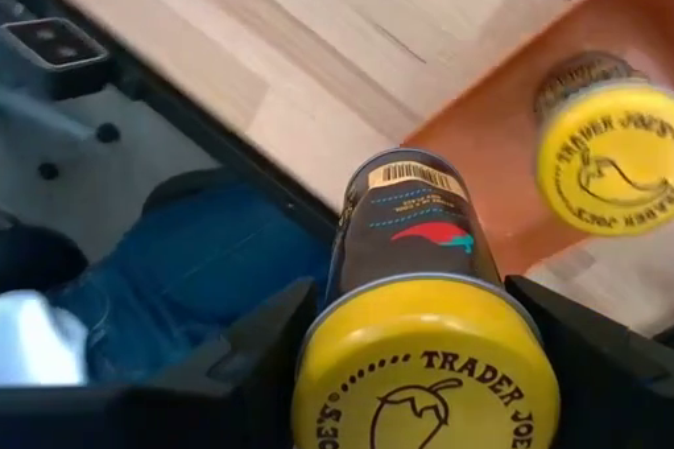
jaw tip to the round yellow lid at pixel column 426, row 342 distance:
4.2 centimeters
